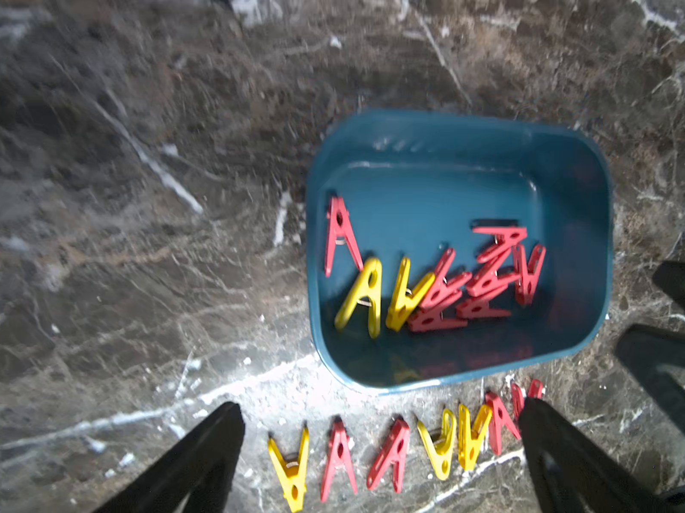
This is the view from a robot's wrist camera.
Q: Toward the yellow clothespin at pixel (289, 474) in the image: is the red clothespin at pixel (341, 230) moved up or down?
[1] up
[2] down
A: 2
Q: In terms of horizontal position, is the yellow clothespin at pixel (289, 474) to the right of the gripper?
[1] Yes
[2] No
A: 2
Q: Moving left or right — which one takes the gripper away from the red clothespin at pixel (341, 230)?
[1] left
[2] right
A: 2
